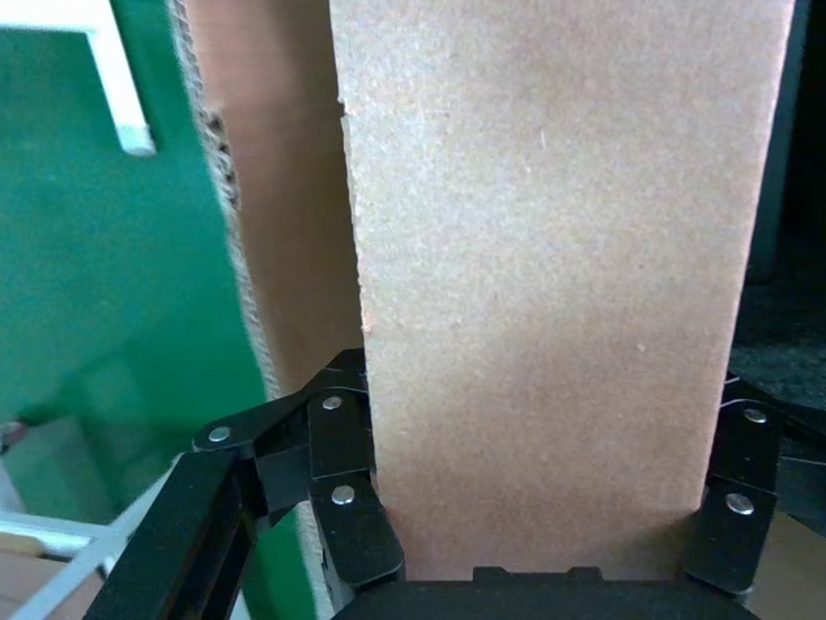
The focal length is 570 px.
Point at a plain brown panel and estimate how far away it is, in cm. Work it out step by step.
Position in the image: (544, 280)
Opposite edges: (361, 285), (741, 285)
Apparent size = 741 − 361 = 380 px
Physical size ≈ 5.6 cm
Distance from the camera = focal length × physical size ÷ apparent size = 570 × 5.6 ÷ 380 = 8.4 cm
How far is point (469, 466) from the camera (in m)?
0.097
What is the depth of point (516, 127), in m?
0.077
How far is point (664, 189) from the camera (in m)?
0.078
